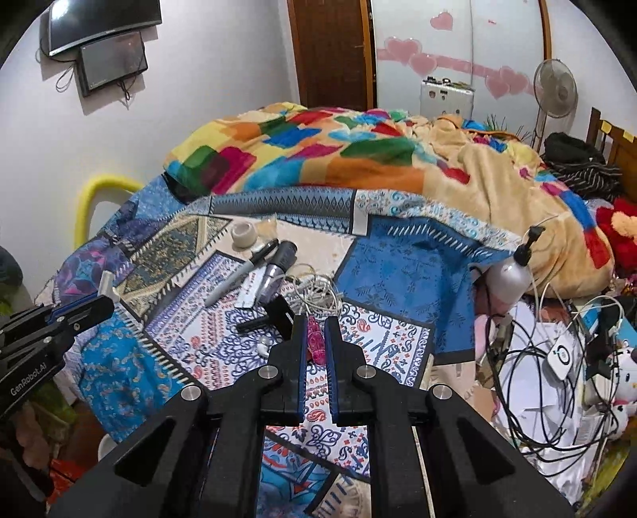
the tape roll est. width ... 4 centimetres.
